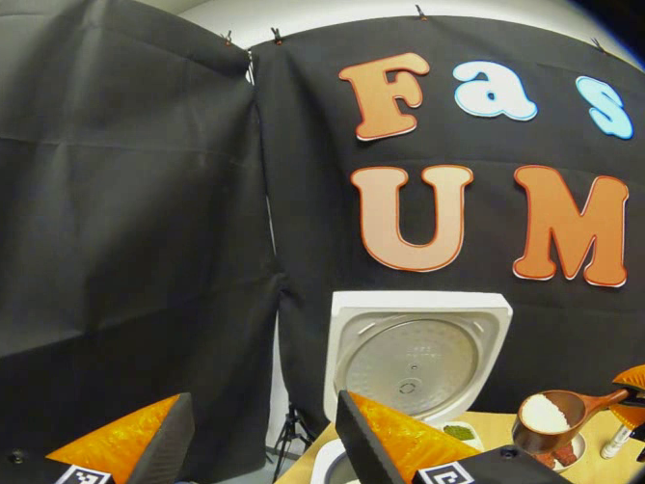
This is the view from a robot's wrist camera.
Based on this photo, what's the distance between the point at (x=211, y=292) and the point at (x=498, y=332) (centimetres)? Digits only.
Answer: 67
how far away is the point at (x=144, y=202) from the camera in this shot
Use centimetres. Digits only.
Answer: 55
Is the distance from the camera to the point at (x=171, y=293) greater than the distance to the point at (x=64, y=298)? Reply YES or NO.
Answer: YES
